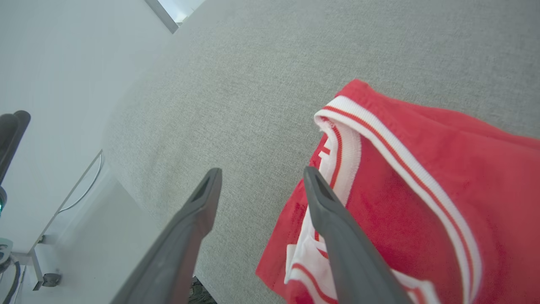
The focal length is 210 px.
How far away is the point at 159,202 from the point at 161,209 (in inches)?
0.48

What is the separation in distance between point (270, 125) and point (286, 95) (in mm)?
39

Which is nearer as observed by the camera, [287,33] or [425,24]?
[425,24]

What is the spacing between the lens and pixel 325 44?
23.4 cm

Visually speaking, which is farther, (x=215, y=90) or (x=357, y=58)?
(x=215, y=90)

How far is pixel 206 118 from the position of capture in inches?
10.69

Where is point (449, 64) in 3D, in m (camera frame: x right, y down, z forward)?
(0.144, -0.084, 0.162)

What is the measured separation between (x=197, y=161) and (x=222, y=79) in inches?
4.90

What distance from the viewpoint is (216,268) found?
0.181m

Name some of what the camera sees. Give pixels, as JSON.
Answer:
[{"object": "garment", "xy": [422, 169]}]

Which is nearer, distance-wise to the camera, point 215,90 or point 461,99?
point 461,99

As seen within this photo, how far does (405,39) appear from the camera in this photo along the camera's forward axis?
0.192m

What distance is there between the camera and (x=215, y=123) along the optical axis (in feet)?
0.848

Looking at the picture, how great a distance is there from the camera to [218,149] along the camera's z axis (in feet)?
0.783

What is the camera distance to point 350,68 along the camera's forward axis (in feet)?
0.665

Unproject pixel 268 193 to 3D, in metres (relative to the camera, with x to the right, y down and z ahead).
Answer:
(-0.002, 0.022, 0.187)

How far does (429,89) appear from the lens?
16.0cm

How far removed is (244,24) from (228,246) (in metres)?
0.340
